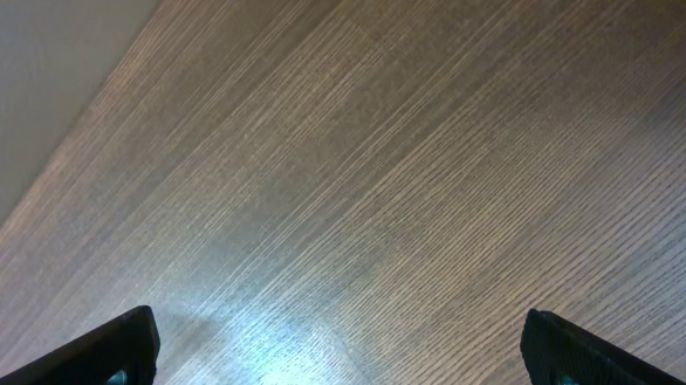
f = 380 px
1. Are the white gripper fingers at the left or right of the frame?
One on each side, but they're black.
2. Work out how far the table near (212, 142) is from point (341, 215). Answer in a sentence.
The distance separating the table near (212, 142) and point (341, 215) is roughly 124 mm.
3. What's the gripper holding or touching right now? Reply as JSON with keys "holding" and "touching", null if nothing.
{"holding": null, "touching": null}
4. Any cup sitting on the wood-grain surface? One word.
No
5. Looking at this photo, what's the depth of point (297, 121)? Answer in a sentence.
The scene depth at point (297, 121) is 285 mm.
